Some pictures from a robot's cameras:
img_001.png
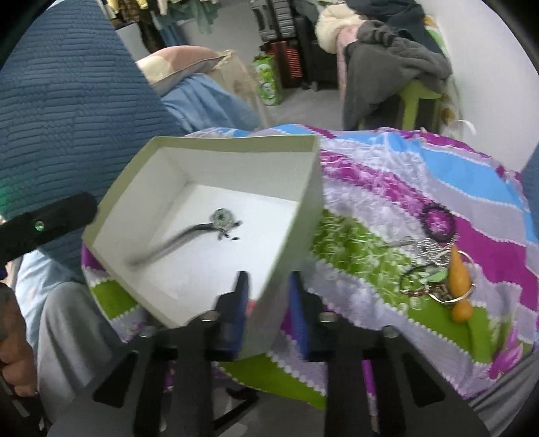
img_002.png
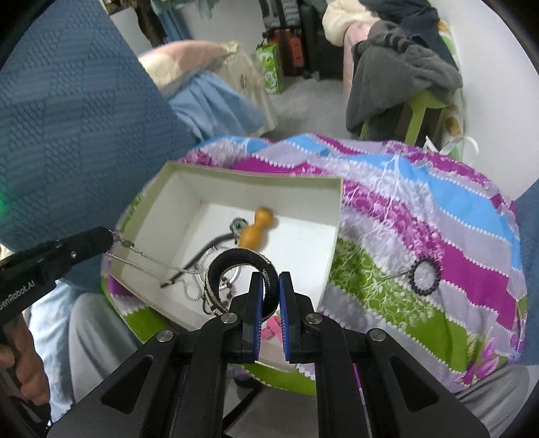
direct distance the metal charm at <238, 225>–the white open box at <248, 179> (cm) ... 9.6
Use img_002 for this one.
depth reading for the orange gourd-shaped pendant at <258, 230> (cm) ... 28.7
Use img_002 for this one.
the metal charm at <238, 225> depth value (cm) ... 30.8
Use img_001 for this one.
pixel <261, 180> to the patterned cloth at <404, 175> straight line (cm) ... 20.4
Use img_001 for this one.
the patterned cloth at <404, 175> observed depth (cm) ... 24.1
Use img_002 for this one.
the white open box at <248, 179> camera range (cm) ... 23.1
